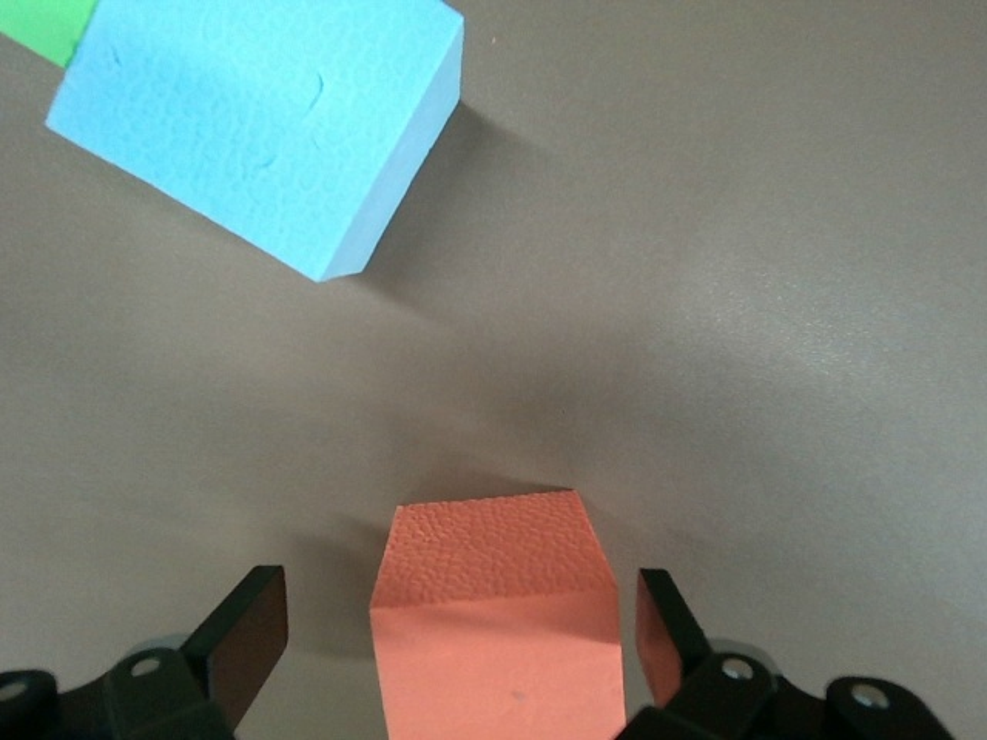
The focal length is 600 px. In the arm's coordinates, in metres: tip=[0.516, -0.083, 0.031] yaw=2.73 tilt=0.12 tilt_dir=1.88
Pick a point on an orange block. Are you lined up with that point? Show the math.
Orange block: at (494, 617)
Spot straight below the gripper: (460, 602)
Error right in the picture ≈ 0.008 m
Error up in the picture ≈ 0.009 m, after correcting for the viewing angle (in raw pixels, the point is below the landing spot)
Picture right, in the arm's axes = (cos(yaw), sin(yaw)) = (cos(2.73), sin(2.73)) = (-0.916, 0.400)
Picture up, in the arm's axes = (-sin(yaw), cos(yaw)) = (-0.400, -0.916)
Move = error right × picture right + error up × picture up = 0.008 × (-0.916, 0.400) + 0.009 × (-0.400, -0.916) = (-0.011, -0.005) m
New position = tip + move = (0.516, -0.083) + (-0.011, -0.005) = (0.505, -0.088) m
Length of the move = √((-0.011)² + (-0.005)²) = 0.012 m
Lined up (within 0.02 m)? 0.012 < 0.02, so yes
